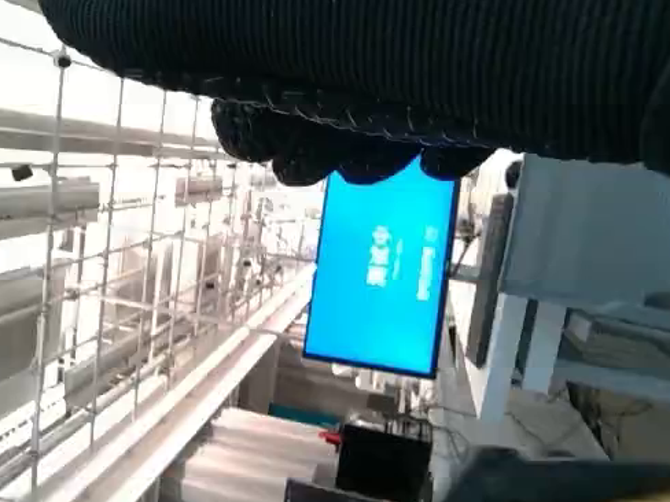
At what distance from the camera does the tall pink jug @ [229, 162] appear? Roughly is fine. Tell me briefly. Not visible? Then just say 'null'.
null

